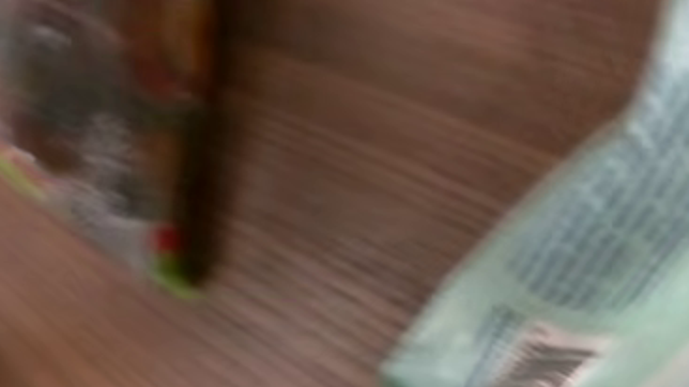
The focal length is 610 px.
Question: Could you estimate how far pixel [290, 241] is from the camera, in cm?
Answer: 16.0 cm

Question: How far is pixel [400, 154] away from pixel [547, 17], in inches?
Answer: 1.6 in

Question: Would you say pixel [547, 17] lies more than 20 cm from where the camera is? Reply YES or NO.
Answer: NO

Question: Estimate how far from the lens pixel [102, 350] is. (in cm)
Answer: 22.2 cm

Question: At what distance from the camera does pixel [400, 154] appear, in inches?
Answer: 5.4 in

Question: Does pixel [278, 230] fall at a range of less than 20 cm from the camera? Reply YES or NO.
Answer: YES

